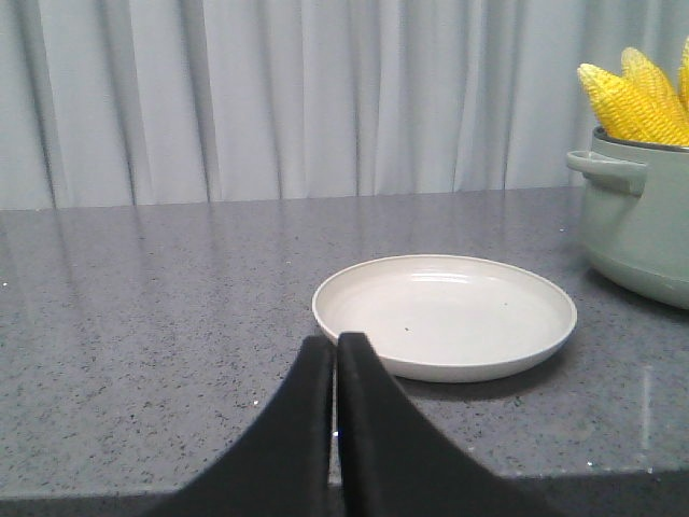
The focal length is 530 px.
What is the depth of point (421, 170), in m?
0.89
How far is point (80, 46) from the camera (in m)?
0.81
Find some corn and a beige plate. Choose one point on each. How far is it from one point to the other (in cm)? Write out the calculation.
Corn: pixel (636, 97), depth ≈ 45.4 cm
Beige plate: pixel (444, 315), depth ≈ 43.3 cm
Difference across the image ≈ 24.7 cm
Depth difference = 45.4 - 43.3 = 2.1 cm
Straight-line distance = √(difference across the image² + depth difference²) = √(24.7² + 2.1²) = 24.8 cm
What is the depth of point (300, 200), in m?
0.87
